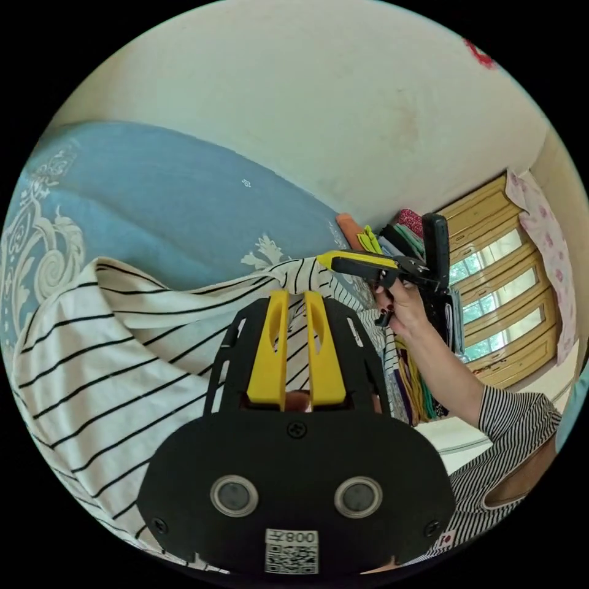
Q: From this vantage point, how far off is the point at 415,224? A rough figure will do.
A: about 98 cm
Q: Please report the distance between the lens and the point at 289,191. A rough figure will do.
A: about 49 cm
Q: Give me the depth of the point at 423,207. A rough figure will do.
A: about 113 cm
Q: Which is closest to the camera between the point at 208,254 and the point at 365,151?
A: the point at 208,254
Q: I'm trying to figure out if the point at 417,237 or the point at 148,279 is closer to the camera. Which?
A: the point at 148,279
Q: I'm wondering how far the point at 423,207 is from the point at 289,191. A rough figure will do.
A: about 137 cm
